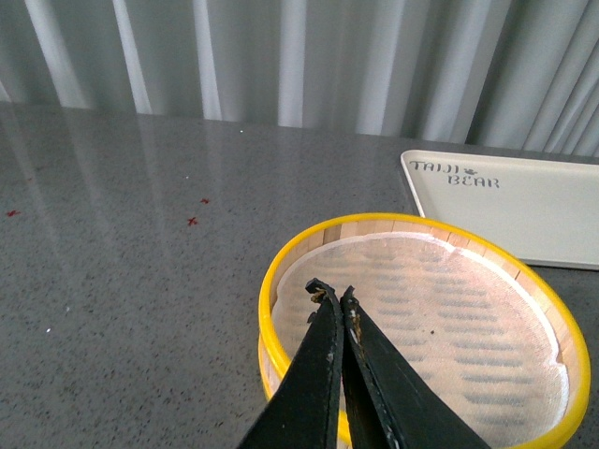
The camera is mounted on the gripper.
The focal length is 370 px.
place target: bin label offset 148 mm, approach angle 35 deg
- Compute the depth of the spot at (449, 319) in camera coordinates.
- about 11.7 inches
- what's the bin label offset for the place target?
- The bin label offset is 148 mm.
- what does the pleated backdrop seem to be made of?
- Probably fabric, like a curtain
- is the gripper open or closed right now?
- The gripper looks closed, with its dark fingers together at the tips.
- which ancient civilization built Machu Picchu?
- Machu Picchu was built by the Inca.
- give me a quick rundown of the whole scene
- A round, shallow container with a yellow rim and a pale ribbed inside sits on a dark speckled surface, with dark gripper fingers reaching over it from the bottom. A flat off-white tray or panel with dark lettering lies behind it on the right. A pale grey curtain or pleated backdrop runs along the back, and there are a few small red marks on the surface at left.
